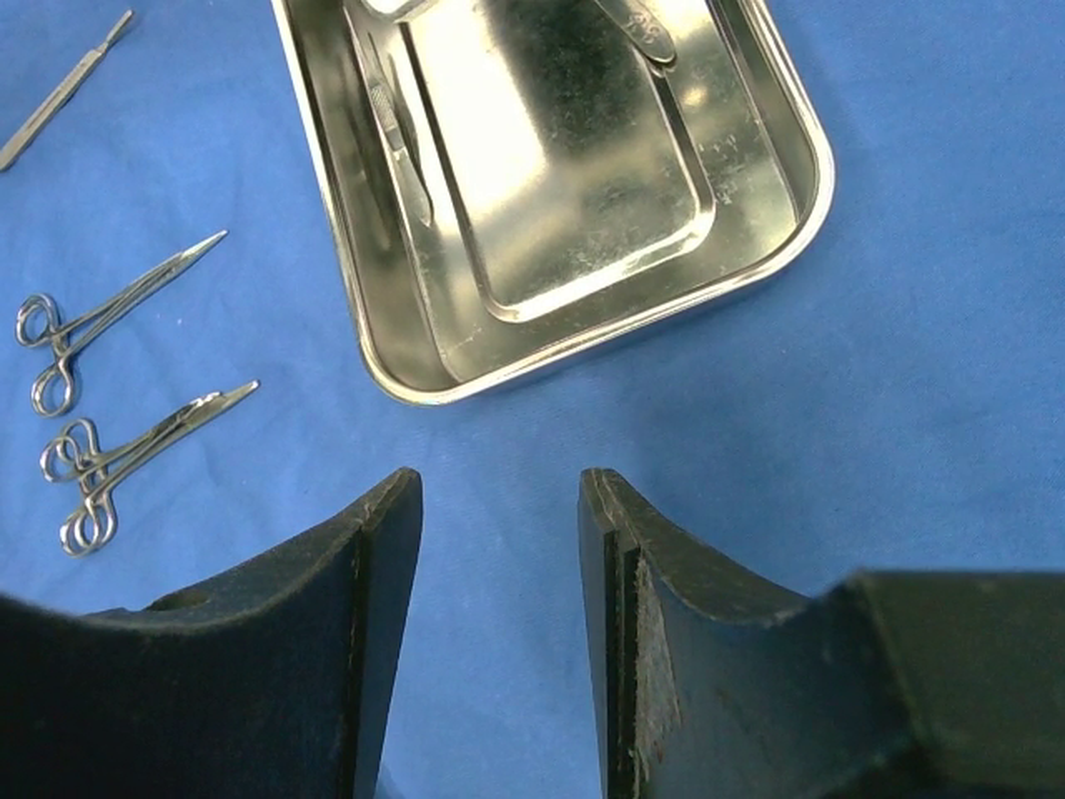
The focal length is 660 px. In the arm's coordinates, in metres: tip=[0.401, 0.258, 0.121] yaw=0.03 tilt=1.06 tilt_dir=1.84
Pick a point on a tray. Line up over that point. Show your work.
Tray: pixel (541, 190)
Spot straight below the gripper: (606, 483)
Gap right in the image ≈ -0.022 m
Gap up in the image ≈ 0.114 m
Image right, in the arm's axes = (cos(yaw), sin(yaw)) = (cos(0.03), sin(0.03)) = (1.000, 0.030)
Image up, in the arm's axes = (-sin(yaw), cos(yaw)) = (-0.030, 1.000)
Move = gap right × image right + gap up × image up = -0.022 × (1.000, 0.030) + 0.114 × (-0.030, 1.000) = (-0.025, 0.113) m
New position = tip + move = (0.401, 0.258) + (-0.025, 0.113) = (0.376, 0.371) m
Distance to move = √((-0.025)² + 0.113²) = 0.116 m
Lined up already (within 0.02 m)? 0.116 ≥ 0.02, so no
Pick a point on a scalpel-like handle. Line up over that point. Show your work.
Scalpel-like handle: pixel (35, 125)
Spot straight below the gripper: (606, 483)
Gap right in the image ≈ -0.328 m
Gap up in the image ≈ 0.206 m
Image right, in the arm's axes = (cos(yaw), sin(yaw)) = (cos(0.03), sin(0.03)) = (1.000, 0.030)
Image up, in the arm's axes = (-sin(yaw), cos(yaw)) = (-0.030, 1.000)
Move = gap right × image right + gap up × image up = -0.328 × (1.000, 0.030) + 0.206 × (-0.030, 1.000) = (-0.334, 0.196) m
New position = tip + move = (0.401, 0.258) + (-0.334, 0.196) = (0.067, 0.454) m
Distance to move = √((-0.334)² + 0.196²) = 0.387 m
Lined up already (within 0.02 m)? 0.387 ≥ 0.02, so no
